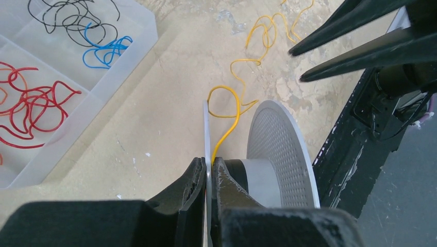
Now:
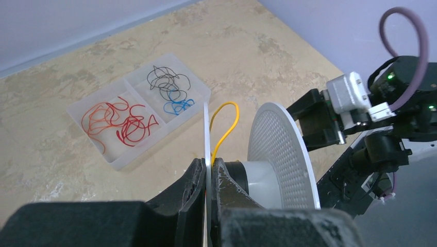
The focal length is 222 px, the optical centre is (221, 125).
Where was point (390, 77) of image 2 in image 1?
moved
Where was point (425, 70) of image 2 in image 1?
out of view
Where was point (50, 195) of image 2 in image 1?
out of view
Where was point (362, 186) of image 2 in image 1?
[393, 113]
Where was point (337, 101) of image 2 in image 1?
out of view
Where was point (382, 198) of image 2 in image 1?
[417, 123]
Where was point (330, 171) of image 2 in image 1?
[350, 101]
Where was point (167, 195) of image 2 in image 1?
on the gripper
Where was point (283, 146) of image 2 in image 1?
moved
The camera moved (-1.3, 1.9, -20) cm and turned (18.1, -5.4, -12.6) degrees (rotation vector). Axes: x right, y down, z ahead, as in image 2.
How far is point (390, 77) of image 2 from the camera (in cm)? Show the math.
In image 1: it moved, so can't triangulate
Estimated depth ≈ 27.3 cm
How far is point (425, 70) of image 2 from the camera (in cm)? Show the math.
In image 1: out of view, so can't triangulate
Estimated depth ≈ 26.5 cm
